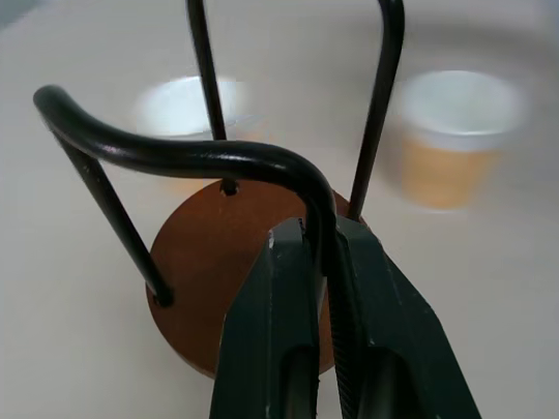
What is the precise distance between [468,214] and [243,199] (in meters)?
0.22

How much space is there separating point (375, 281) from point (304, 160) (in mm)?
24

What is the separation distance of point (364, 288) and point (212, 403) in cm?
2.9

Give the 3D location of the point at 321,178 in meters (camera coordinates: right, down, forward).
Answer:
(0.007, -0.006, 0.072)

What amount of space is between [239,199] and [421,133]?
0.543 ft

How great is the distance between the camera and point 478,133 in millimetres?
254

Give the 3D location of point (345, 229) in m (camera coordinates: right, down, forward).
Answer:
(0.013, 0.004, 0.081)

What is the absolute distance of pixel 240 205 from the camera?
0.467 ft

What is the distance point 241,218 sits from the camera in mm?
139

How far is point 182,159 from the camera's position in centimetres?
6.2

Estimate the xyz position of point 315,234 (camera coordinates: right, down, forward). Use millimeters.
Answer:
(7, 5, 81)

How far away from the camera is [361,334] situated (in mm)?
63

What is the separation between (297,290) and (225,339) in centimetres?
1.4

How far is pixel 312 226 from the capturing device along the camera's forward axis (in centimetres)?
8.0

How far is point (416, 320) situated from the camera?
0.212 feet

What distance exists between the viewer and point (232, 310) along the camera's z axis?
0.07 m

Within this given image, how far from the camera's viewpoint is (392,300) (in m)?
0.07

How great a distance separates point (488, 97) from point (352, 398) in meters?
0.26
